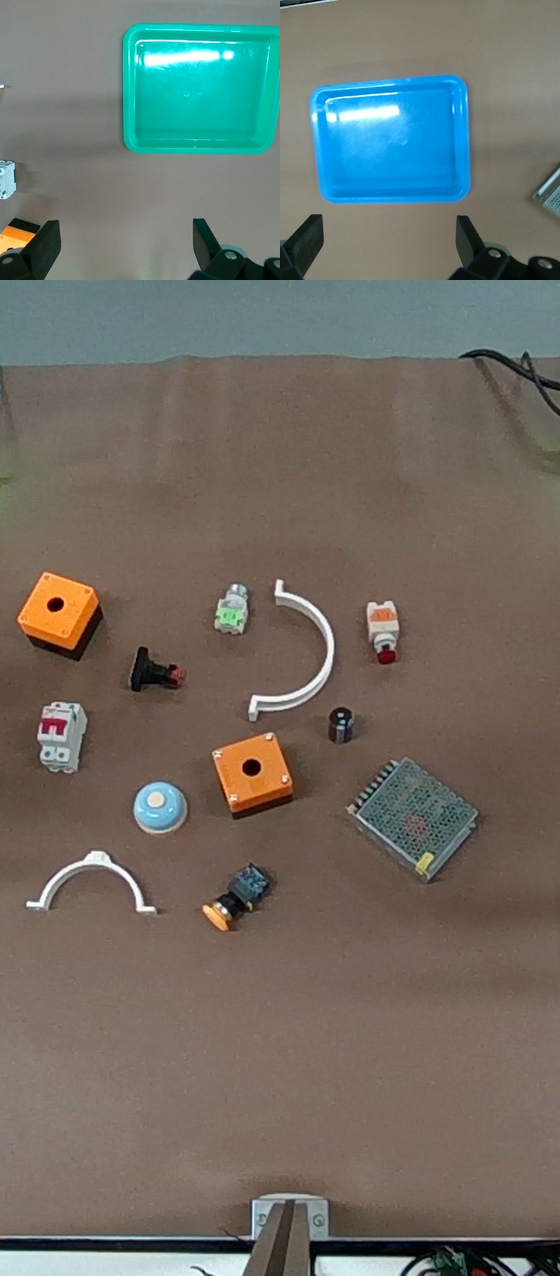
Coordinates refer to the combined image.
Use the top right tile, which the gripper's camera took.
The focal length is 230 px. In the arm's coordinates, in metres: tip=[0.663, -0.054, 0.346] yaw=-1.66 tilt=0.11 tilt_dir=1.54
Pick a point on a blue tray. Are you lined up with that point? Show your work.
Blue tray: pixel (390, 140)
Where the gripper would land: (416, 155)
Offset right in the picture ≈ -0.057 m
Offset up in the picture ≈ 0.035 m
Picture right, in the arm's axes = (cos(yaw), sin(yaw)) = (cos(-1.66), sin(-1.66)) = (-0.089, -0.996)
Picture up, in the arm's axes = (-sin(yaw), cos(yaw)) = (0.996, -0.089)
Move = offset right × picture right + offset up × picture up = -0.057 × (-0.089, -0.996) + 0.035 × (0.996, -0.089) = (0.040, 0.054) m
Goal = tip + move = (0.663, -0.054) + (0.040, 0.054) = (0.703, 0.000) m
Distance to move = √(0.040² + 0.054²) = 0.067 m
Lined up (within 0.02 m)? 0.067 ≥ 0.02, so no
